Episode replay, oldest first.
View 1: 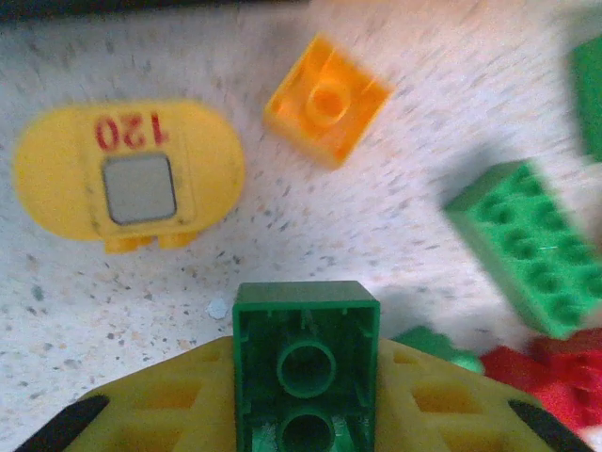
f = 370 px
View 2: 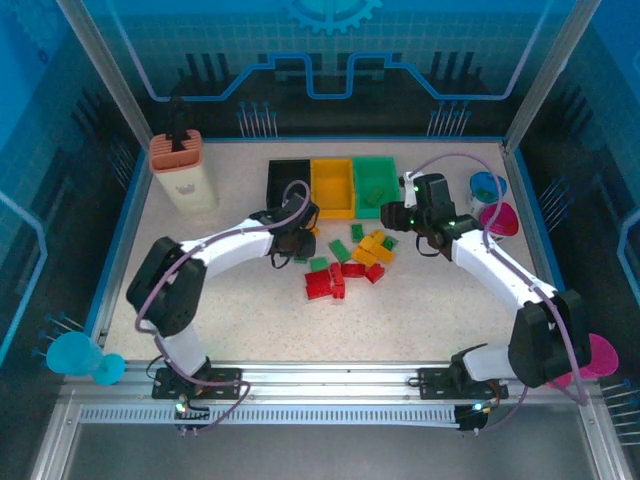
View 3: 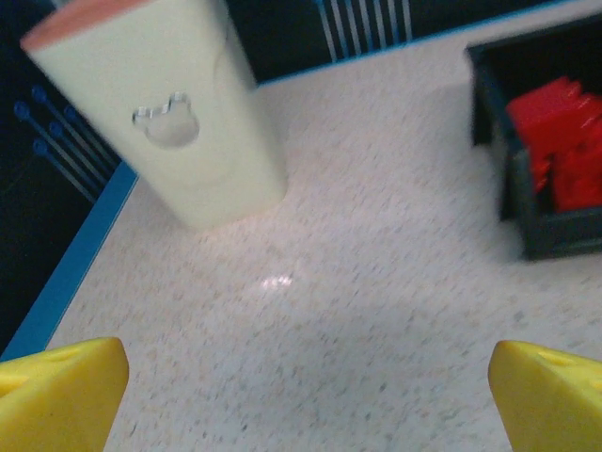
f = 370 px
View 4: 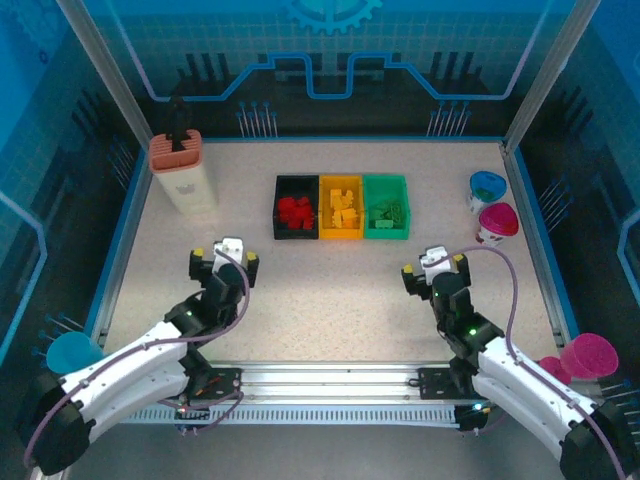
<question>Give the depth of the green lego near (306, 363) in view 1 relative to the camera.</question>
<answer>Estimated at 9.0 centimeters.</answer>
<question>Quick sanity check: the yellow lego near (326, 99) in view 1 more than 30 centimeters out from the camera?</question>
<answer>No.</answer>
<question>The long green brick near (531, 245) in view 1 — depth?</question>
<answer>Depth: 13.4 centimeters.</answer>
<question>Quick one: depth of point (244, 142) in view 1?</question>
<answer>Approximately 13.8 centimeters.</answer>
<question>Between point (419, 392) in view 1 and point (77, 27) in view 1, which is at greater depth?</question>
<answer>The more distant is point (77, 27) in view 1.</answer>
